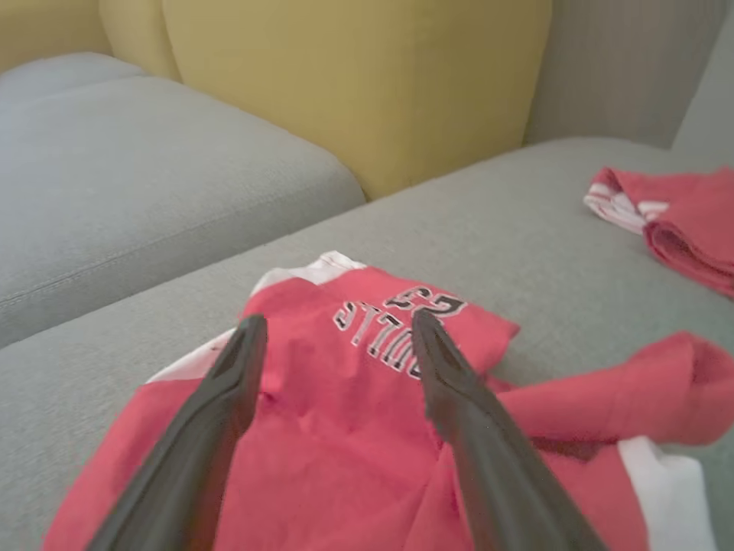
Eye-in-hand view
<question>Given 10 cm, is pixel [522, 304] nearer the camera than that?</question>
<answer>No.</answer>
<question>Quick check: how far is pixel [522, 304] from pixel [620, 272]?</question>
<answer>Roughly 8.5 cm.</answer>
<question>how far away is pixel [620, 272] from the camera in this shot</question>
<answer>Roughly 27.4 cm.</answer>
<question>Is pixel [596, 429] or pixel [32, 231] the nearer one?</question>
<answer>Pixel [596, 429].</answer>
<question>Please verify whether the lens is less than 200 cm from pixel [148, 30].</question>
<answer>Yes.</answer>
<question>If I drew a straight line from pixel [148, 30] to pixel [491, 361], how long would it be?</question>
<answer>Roughly 165.5 cm.</answer>
<question>How distant is pixel [596, 429] from pixel [294, 239]?</question>
<answer>Roughly 27.0 cm.</answer>
<question>how far away is pixel [491, 361] from the camera in this shot</question>
<answer>Roughly 16.3 cm.</answer>
